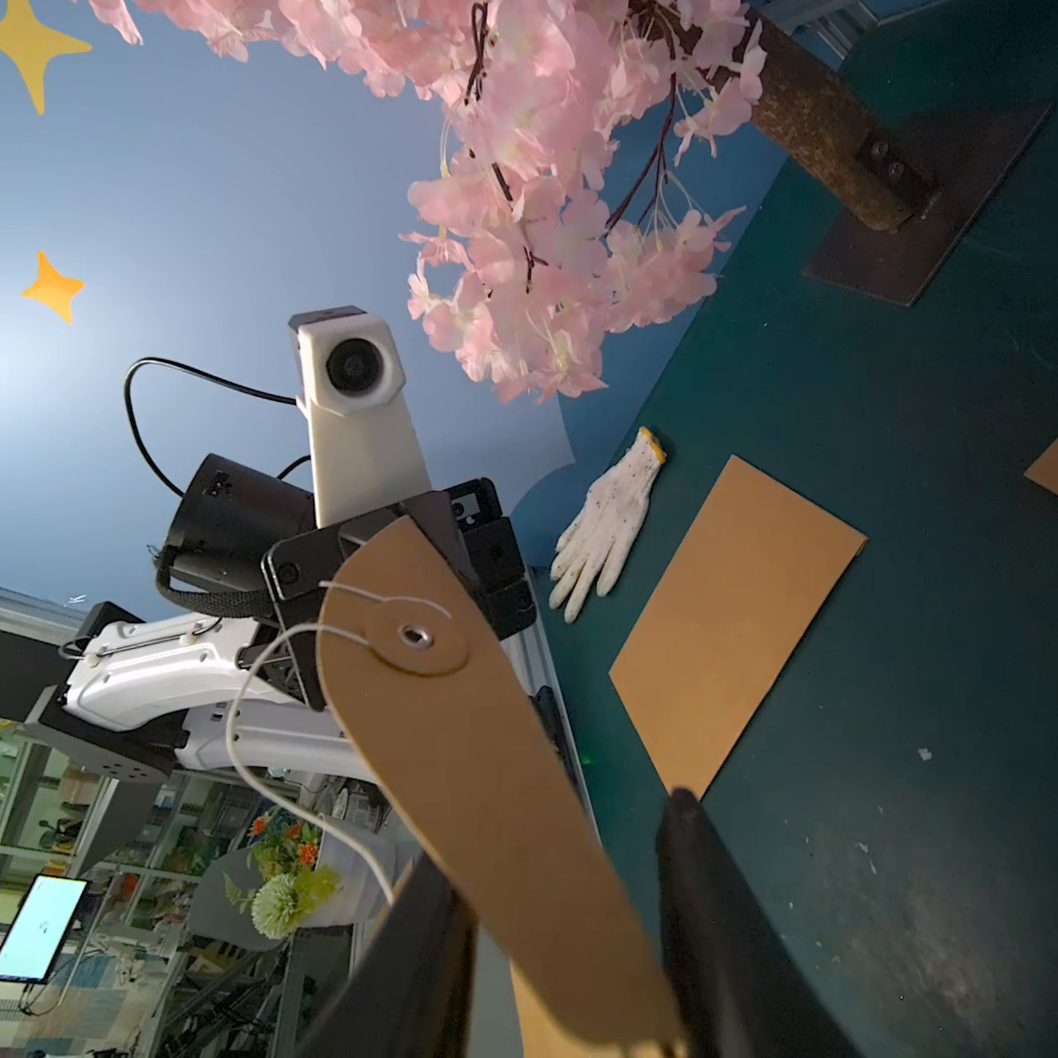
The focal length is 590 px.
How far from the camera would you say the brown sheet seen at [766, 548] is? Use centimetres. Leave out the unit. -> 47.7
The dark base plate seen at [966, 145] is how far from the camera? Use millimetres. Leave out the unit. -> 452
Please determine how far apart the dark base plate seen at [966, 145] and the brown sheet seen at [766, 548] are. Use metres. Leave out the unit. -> 0.323
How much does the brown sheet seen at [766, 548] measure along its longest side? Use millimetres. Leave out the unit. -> 234
